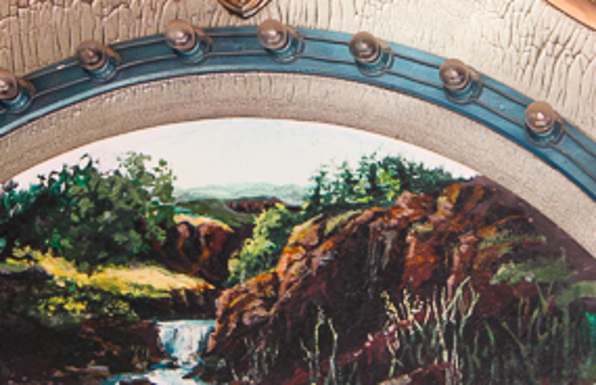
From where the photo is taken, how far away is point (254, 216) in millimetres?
3292

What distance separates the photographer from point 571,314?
124 inches

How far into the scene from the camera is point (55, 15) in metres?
3.35

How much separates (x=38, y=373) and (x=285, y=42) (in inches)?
36.7

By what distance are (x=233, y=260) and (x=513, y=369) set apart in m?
0.66

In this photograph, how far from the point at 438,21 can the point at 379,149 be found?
31 centimetres

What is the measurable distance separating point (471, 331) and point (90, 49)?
105cm

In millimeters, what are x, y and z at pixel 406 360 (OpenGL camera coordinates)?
(235, -365, -3178)

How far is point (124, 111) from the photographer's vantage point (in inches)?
132

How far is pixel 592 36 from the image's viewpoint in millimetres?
3203

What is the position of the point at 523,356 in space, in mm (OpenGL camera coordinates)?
(481, -350, -3138)

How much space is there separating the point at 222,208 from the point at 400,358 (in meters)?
0.52

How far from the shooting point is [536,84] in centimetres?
321

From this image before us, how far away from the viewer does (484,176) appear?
10.5 feet

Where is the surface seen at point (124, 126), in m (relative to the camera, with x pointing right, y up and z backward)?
(-0.40, 0.15, -3.35)

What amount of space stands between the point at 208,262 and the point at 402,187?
0.47 meters

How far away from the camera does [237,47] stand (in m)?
3.29

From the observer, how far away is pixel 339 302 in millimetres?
3235
